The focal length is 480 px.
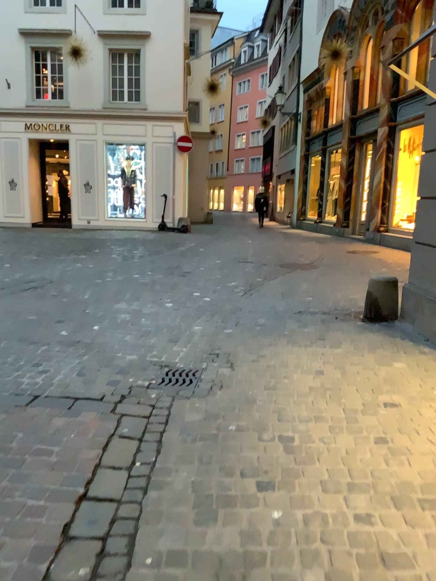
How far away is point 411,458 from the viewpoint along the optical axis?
226 cm

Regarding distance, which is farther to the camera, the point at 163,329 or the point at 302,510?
the point at 163,329

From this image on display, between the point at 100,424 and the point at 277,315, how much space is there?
2529 mm

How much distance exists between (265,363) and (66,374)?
139cm

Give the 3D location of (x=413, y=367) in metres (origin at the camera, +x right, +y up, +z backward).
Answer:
(1.36, -0.58, -3.35)

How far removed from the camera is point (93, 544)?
1.74 metres

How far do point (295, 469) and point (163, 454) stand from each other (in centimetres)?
63

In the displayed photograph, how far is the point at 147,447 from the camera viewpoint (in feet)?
7.87

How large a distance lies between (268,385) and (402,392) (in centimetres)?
81

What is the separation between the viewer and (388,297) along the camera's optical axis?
4629 mm

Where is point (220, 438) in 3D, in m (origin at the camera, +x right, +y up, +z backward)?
(0.02, -0.79, -2.48)

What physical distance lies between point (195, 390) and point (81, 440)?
852 mm

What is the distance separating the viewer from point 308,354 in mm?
3695

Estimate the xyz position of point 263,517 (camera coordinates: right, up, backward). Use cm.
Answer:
(18, -90, -188)

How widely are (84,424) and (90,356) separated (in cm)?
107

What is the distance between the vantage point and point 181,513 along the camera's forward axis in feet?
6.26

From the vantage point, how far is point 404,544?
1.72 meters

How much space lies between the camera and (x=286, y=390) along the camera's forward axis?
120 inches

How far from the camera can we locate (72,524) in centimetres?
183
